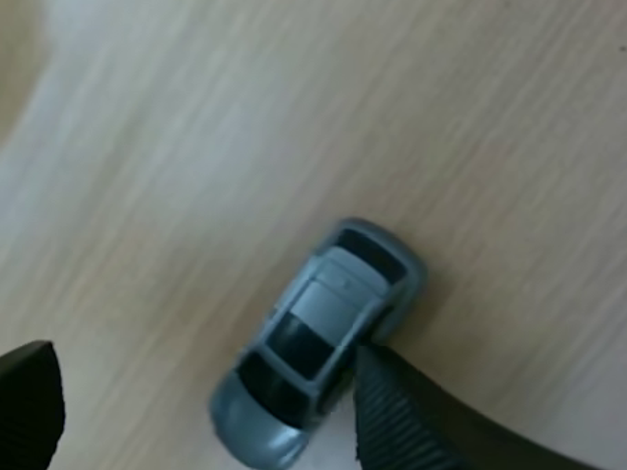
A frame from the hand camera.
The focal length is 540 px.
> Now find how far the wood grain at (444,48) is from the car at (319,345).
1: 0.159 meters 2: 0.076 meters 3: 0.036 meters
2
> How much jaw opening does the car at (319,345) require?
0.023 meters
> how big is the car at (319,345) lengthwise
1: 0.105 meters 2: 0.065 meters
2
